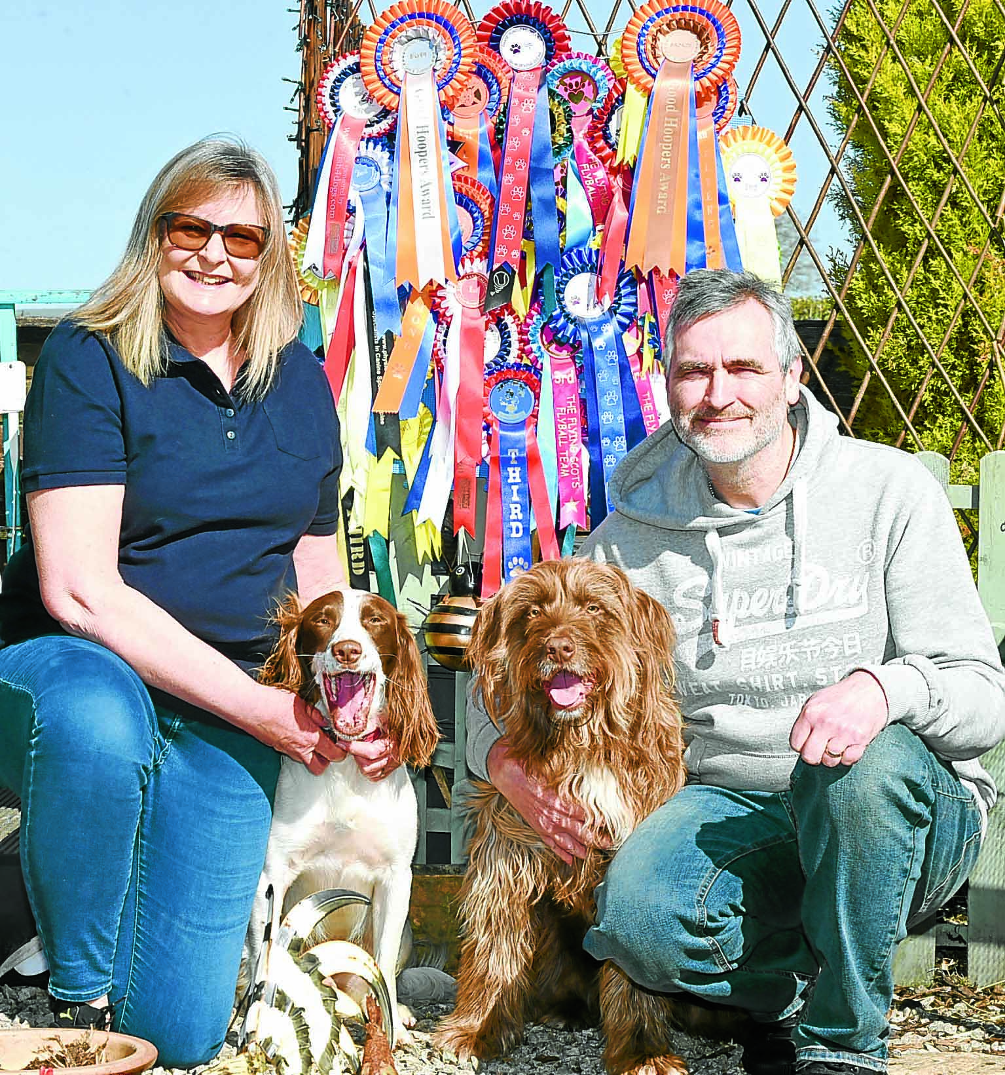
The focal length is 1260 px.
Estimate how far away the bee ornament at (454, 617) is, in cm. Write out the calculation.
Edge pixels: (461, 564), (446, 668)
Actual span ~ 28.8 cm
Span in pixels = sqrt((461 - 446)**2 + (668 - 564)**2) = 105 px
Depth = focal length * actual span / span in pixels = 1260 * 28.8 / 105 = 345.6 cm
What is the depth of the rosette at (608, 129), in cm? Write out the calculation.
Edge pixels: (615, 79), (603, 165)
Actual span ~ 24.9 cm
Span in pixels = sqrt((615 - 603)**2 + (165 - 79)**2) = 87 px
Depth = focal length * actual span / span in pixels = 1260 * 24.9 / 87 = 360.6 cm
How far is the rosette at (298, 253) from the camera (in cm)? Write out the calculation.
Edge pixels: (299, 219), (318, 305)
Actual span ~ 25.9 cm
Span in pixels = sqrt((318 - 299)**2 + (305 - 219)**2) = 88 px
Depth = focal length * actual span / span in pixels = 1260 * 25.9 / 88 = 370.8 cm
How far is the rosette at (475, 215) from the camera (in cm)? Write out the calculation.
Edge pixels: (469, 176), (481, 257)
Actual span ~ 23.6 cm
Span in pixels = sqrt((481 - 469)**2 + (257 - 176)**2) = 82 px
Depth = focal length * actual span / span in pixels = 1260 * 23.6 / 82 = 362.6 cm
